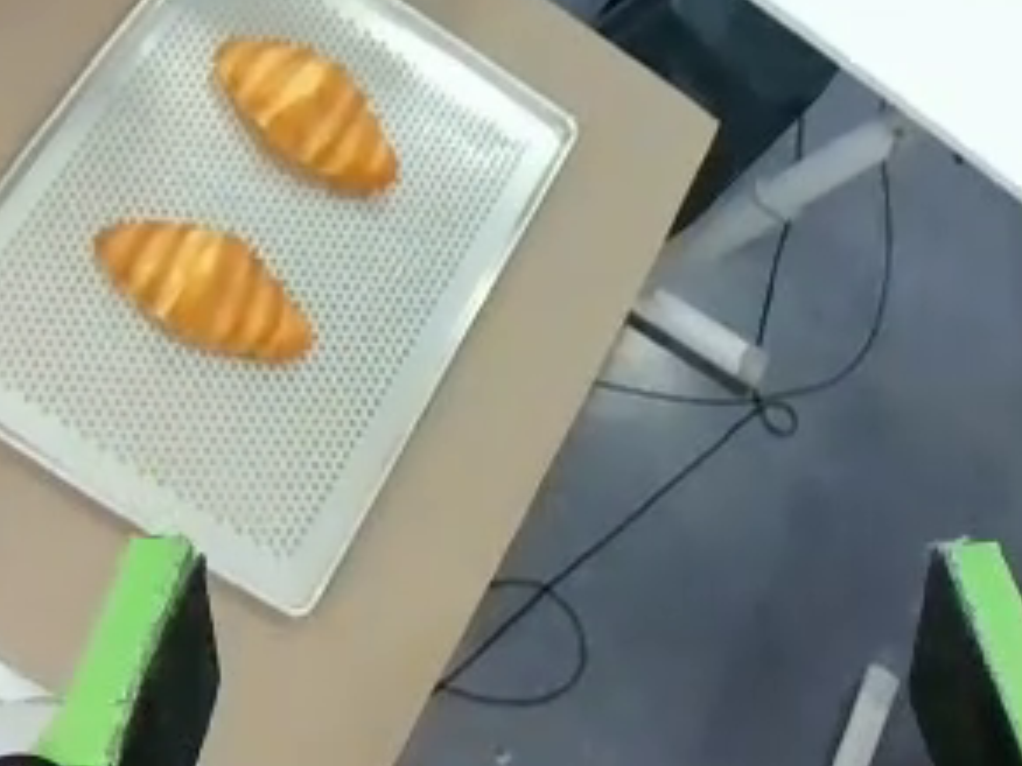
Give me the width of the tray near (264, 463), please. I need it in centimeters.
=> Somewhere near 30.7 centimeters.
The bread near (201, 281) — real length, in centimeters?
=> I make the bread near (201, 281) about 12.4 centimeters.
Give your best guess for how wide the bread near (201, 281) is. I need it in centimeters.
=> 6.9 centimeters, roughly.
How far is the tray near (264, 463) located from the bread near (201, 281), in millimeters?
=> Just about 122 millimeters.
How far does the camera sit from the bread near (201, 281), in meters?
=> The depth is 0.743 meters.
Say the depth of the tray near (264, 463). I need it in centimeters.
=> Depth: 76.8 centimeters.
